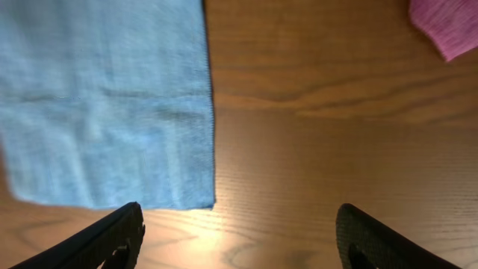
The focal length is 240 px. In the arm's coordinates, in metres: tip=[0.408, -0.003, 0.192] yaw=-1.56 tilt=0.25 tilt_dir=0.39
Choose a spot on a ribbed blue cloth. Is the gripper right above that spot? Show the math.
Ribbed blue cloth: pixel (107, 118)
Spot straight below the gripper: (253, 130)
Error right in the picture ~ -0.189 m
Error up in the picture ~ 0.011 m
Picture right, in the arm's axes = (cos(yaw), sin(yaw)) = (cos(-1.56), sin(-1.56)) = (0.011, -1.000)
Picture up, in the arm's axes = (-sin(yaw), cos(yaw)) = (1.000, 0.011)
Move = error right * picture right + error up * picture up = -0.189 * (0.011, -1.000) + 0.011 * (1.000, 0.011) = (0.009, 0.189) m
Target = tip + move = (0.408, -0.003) + (0.009, 0.189) = (0.417, 0.186) m
Length of the move = sqrt(0.009**2 + 0.189**2) = 0.189 m
Lined up (within 0.02 m)? 0.189 >= 0.02, so no
